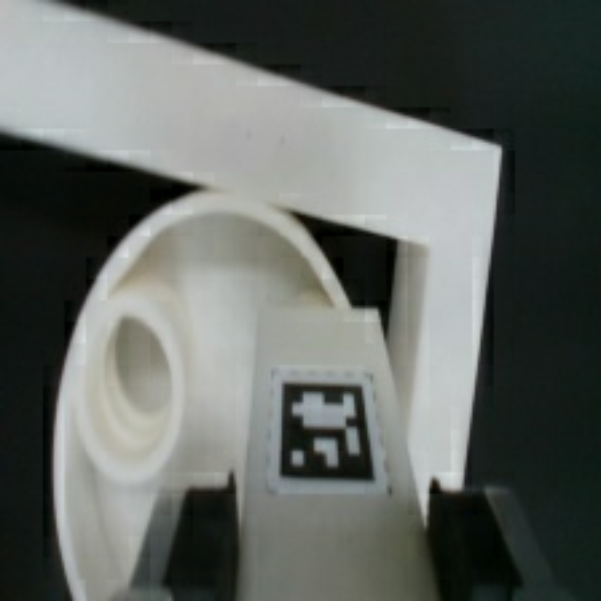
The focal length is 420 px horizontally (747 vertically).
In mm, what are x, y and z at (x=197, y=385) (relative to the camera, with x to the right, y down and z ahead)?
(-38, 18, 150)

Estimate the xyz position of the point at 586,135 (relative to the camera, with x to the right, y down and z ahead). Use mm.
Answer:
(108, -35, 164)

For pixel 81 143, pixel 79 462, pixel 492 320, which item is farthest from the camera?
pixel 492 320

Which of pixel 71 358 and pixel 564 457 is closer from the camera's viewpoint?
pixel 71 358

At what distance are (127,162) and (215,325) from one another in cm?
4.4

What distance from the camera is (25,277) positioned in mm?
146

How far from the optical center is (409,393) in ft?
0.452

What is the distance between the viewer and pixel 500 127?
0.159 m

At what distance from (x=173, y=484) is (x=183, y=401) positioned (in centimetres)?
2.0

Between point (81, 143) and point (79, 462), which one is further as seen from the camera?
point (79, 462)

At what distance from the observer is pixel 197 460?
5.97 inches

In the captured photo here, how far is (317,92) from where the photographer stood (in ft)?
0.401

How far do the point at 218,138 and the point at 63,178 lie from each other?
0.203 feet

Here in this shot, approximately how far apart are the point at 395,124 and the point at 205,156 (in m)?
0.056

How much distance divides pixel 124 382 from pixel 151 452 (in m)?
0.017

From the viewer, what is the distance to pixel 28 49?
113 millimetres

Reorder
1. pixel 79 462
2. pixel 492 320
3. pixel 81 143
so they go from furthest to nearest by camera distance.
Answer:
pixel 492 320, pixel 79 462, pixel 81 143

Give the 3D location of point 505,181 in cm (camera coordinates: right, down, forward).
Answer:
(7.6, -2.5, 16.2)

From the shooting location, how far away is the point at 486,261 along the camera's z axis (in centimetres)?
13.4

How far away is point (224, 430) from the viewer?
15.2 cm

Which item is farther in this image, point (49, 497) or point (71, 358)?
point (49, 497)

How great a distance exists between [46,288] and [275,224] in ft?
0.276

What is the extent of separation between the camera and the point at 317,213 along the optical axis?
4.96 inches
